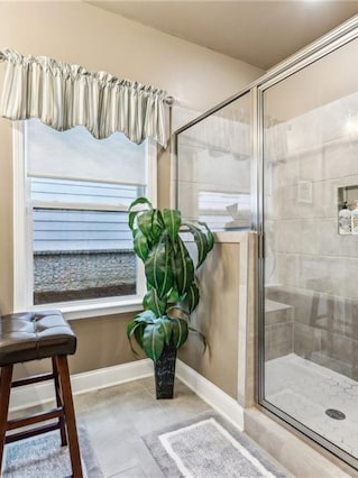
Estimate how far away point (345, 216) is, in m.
2.07
